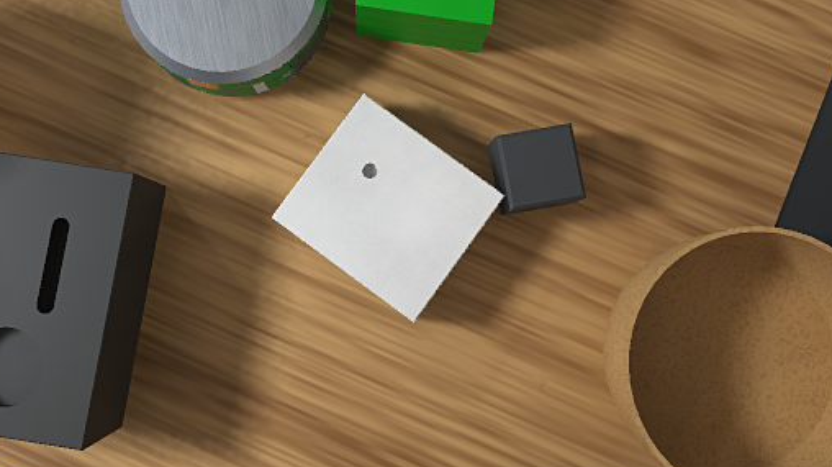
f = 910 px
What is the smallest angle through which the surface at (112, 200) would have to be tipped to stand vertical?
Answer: About 90 degrees.
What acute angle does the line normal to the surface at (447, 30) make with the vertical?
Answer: About 90 degrees.
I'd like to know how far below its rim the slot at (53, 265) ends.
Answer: About 0.5in.
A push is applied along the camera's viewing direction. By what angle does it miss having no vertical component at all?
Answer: About 87 degrees.
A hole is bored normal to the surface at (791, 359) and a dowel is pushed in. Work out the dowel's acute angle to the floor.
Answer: About 90 degrees.
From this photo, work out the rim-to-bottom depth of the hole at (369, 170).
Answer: About 0.2in.
